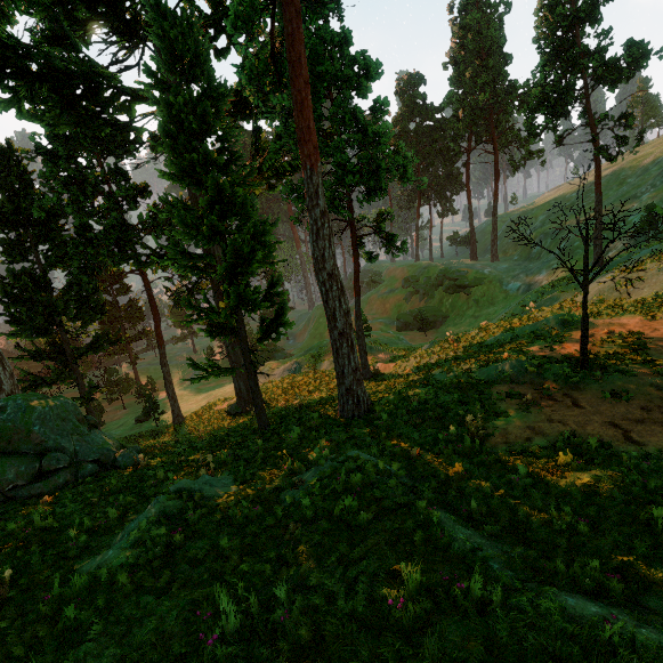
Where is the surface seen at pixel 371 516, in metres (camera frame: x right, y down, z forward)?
(0.63, 2.87, 5.73)

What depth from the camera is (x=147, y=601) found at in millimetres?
5410

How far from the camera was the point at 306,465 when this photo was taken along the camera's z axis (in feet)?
34.9

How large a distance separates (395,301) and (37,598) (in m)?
56.1

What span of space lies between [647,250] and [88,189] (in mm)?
38620

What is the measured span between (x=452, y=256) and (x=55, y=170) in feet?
223

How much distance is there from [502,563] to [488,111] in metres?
60.5

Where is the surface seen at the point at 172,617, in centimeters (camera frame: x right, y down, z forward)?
(-210, 381, 503)

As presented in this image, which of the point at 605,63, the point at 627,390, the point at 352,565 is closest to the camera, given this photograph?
the point at 352,565

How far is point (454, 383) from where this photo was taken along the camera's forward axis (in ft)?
45.5

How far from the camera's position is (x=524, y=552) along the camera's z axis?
553 cm

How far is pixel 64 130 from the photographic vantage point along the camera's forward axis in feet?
74.2

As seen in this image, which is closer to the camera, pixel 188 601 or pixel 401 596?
pixel 401 596

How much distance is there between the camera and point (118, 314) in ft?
182

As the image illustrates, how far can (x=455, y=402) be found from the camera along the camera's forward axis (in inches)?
491

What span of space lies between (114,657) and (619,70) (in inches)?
1456

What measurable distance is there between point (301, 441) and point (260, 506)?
193 inches

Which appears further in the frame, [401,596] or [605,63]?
[605,63]

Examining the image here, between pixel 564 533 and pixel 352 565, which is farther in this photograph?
pixel 564 533

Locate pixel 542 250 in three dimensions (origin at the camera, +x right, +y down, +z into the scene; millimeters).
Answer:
(29547, -11307, 49717)

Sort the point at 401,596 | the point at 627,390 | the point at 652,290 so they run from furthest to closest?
the point at 652,290 → the point at 627,390 → the point at 401,596

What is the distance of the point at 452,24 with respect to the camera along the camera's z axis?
1835 inches

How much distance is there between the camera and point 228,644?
13.9ft
